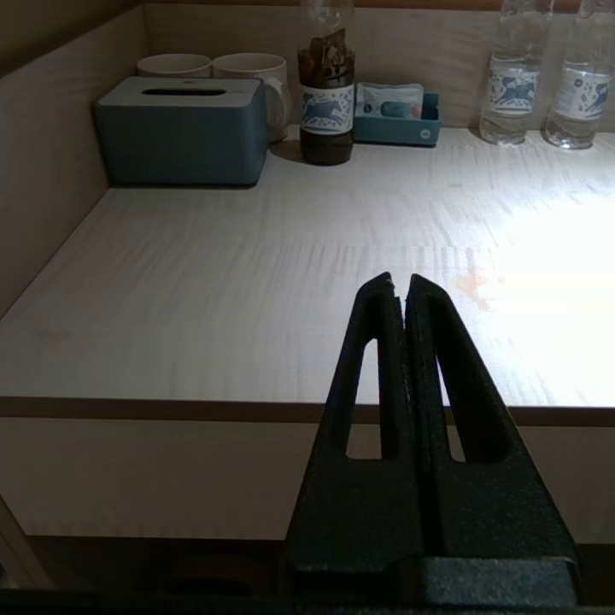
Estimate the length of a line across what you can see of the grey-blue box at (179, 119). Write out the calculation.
Physical size ≈ 11.8 cm
Edges: (179, 184), (180, 78)
Apparent size = √((180 - 179)² + (184 - 78)²) = 106 px
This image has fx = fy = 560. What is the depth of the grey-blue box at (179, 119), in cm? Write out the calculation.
Distance from the camera = focal length × physical size / apparent size = 560 × 11.8 / 106 = 62.3 cm
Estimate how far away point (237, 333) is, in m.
0.419
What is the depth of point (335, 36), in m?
0.584
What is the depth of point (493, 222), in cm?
56.5
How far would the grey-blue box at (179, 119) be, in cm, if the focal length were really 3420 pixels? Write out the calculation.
Distance from the camera = focal length × physical size / apparent size = 3420 × 11.8 / 106 = 380.7 cm
